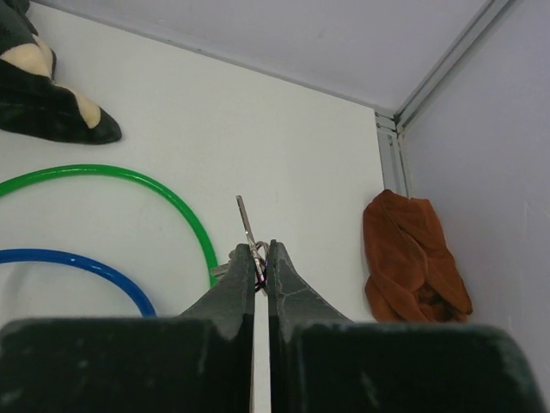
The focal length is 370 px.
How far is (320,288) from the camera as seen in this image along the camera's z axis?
450 millimetres

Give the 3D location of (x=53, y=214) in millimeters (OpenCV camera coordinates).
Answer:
(-238, 9, 392)

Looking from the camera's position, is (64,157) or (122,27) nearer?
(64,157)

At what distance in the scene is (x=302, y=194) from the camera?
521 millimetres

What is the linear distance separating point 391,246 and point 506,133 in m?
0.210

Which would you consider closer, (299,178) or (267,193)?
(267,193)

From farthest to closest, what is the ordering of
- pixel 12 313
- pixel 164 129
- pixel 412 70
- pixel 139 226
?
pixel 412 70 → pixel 164 129 → pixel 139 226 → pixel 12 313

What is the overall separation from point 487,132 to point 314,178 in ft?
0.812

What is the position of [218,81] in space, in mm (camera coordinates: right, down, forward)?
(-90, -199, 588)

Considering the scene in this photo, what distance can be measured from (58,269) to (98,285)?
0.137 ft

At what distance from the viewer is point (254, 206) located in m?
0.483

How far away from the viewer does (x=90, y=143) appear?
0.448m

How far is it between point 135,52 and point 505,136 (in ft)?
1.770

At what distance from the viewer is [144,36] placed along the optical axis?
60.8cm

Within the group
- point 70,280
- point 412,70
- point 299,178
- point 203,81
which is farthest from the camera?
point 412,70

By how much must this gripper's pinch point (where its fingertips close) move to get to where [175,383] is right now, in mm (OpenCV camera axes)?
(-4, -2, -118)

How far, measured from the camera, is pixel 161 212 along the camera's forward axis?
43.5 centimetres

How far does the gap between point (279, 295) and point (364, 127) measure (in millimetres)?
596

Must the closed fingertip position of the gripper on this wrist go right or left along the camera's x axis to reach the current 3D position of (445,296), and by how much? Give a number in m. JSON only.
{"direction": "right", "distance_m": 0.217}

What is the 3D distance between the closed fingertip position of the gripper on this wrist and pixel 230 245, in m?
0.298

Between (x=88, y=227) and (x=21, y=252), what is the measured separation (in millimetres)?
66

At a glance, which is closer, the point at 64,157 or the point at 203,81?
the point at 64,157

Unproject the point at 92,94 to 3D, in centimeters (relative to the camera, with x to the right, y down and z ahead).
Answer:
(-24.6, -15.1, 49.4)

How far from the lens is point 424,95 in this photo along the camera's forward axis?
0.667 m

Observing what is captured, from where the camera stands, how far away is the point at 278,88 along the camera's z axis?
24.61 inches

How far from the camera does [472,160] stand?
0.536 m

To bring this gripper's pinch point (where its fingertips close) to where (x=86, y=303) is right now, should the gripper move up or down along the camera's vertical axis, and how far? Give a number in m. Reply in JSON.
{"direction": "down", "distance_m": 0.077}
